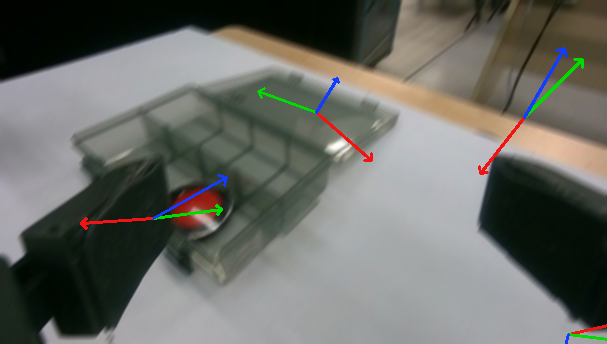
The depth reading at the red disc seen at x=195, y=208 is 0.26 m.
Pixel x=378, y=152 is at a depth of 0.33 m.
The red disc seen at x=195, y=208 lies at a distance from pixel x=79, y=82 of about 0.33 m.
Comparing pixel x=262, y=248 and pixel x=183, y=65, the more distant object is pixel x=183, y=65.
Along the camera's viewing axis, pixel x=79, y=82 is 0.44 m out.
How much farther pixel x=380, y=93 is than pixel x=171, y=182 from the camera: 0.17 m.
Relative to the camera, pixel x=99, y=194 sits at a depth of 0.06 m.
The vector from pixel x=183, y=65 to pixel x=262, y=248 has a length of 0.37 m.
